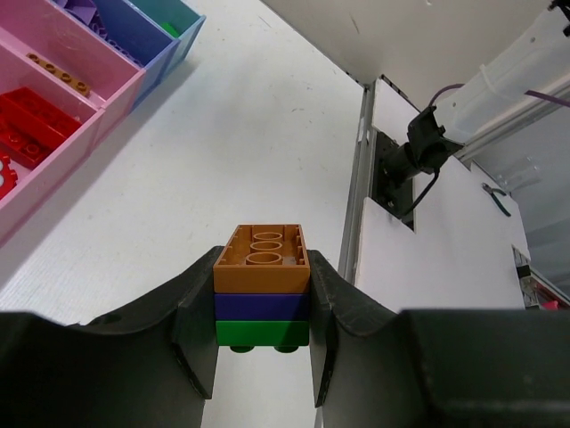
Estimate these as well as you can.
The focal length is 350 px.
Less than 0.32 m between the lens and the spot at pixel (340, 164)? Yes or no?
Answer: No
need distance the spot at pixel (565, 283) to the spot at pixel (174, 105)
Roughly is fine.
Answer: ~2.98 m
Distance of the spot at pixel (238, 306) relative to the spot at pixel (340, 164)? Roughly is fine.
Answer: ~0.53 m
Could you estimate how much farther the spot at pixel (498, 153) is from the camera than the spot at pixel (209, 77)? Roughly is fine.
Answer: ~0.48 m
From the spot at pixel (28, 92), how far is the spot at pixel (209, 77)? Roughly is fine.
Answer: ~0.26 m
